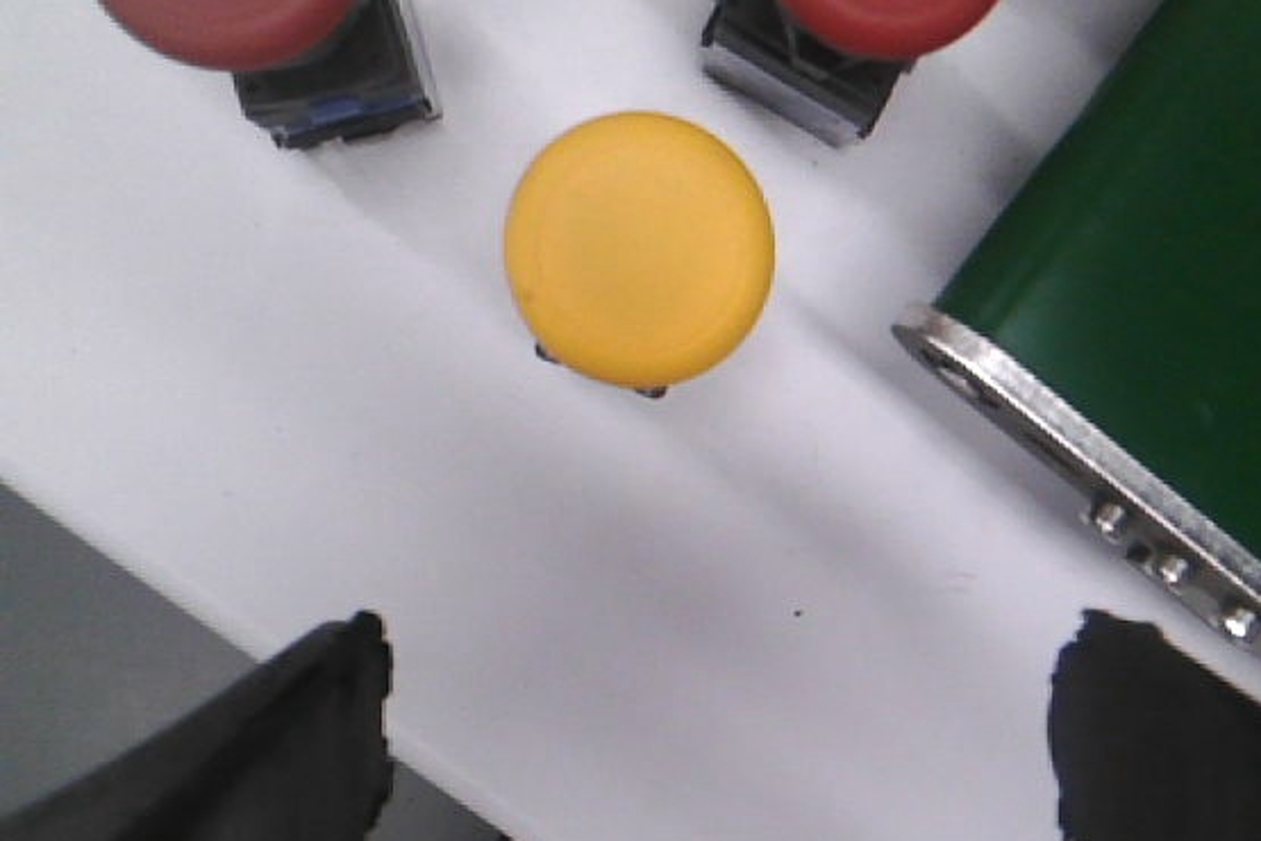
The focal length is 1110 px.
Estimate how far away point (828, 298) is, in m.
0.23
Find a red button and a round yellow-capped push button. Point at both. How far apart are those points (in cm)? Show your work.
Red button: at (219, 5), depth ≈ 14.6 cm
Round yellow-capped push button: at (639, 228), depth ≈ 15.6 cm
Gap in the image plane ≈ 6.0 cm
Depth gap = 15.6 - 14.6 = 1.0 cm
Distance = √(gap in the image plane² + depth gap²) = √(6.0² + 1.0²) = 6.1 cm
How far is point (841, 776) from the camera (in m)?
0.24
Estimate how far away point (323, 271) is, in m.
0.22
